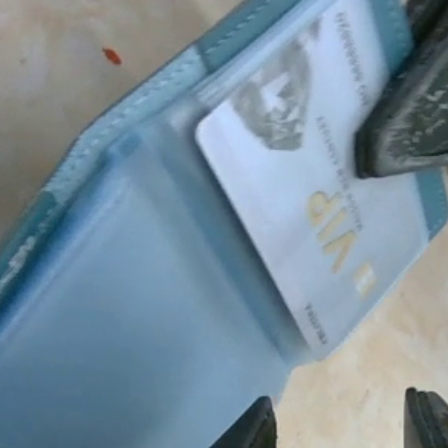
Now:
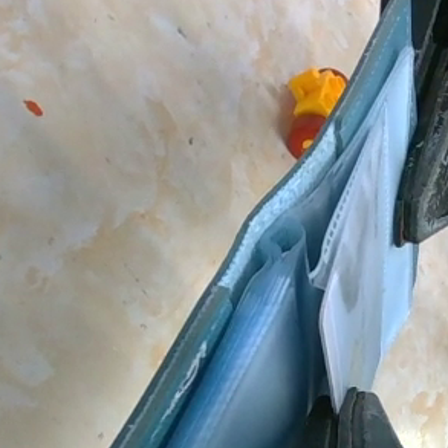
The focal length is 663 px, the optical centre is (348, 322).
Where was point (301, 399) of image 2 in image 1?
moved
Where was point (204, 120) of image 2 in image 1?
hidden
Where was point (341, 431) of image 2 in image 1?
on the gripper
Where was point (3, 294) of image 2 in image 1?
hidden
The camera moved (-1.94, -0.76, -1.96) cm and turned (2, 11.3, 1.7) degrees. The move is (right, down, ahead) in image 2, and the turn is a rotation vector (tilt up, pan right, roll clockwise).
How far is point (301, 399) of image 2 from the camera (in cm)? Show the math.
Match in image 1: it moved, so can't triangulate
Depth: about 12.9 cm
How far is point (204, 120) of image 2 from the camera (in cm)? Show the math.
Match in image 1: hidden, so can't triangulate
Depth: about 32.2 cm
